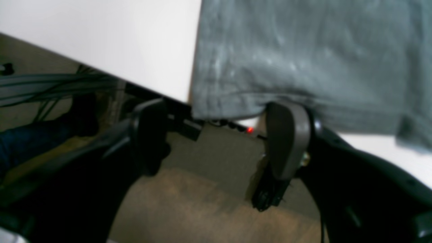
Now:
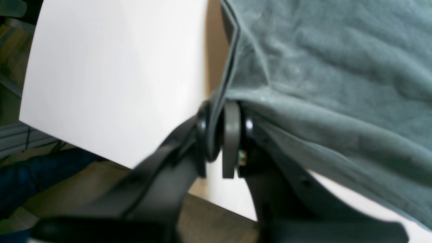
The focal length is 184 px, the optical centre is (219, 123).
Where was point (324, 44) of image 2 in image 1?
out of view
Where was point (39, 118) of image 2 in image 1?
out of view
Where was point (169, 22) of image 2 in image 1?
out of view
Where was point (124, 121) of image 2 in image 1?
out of view
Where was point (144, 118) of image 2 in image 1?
out of view
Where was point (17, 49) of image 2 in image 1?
out of view
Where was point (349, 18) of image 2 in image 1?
out of view
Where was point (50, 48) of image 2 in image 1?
out of view
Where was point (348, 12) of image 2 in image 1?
out of view
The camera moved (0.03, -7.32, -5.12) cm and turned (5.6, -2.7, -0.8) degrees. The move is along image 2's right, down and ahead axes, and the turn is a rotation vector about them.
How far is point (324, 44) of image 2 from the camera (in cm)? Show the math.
Same point in image 1: out of view, so can't triangulate
Depth ≈ 13.3 cm
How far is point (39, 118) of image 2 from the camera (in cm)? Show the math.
Same point in image 1: out of view, so can't triangulate
Depth ≈ 19.1 cm
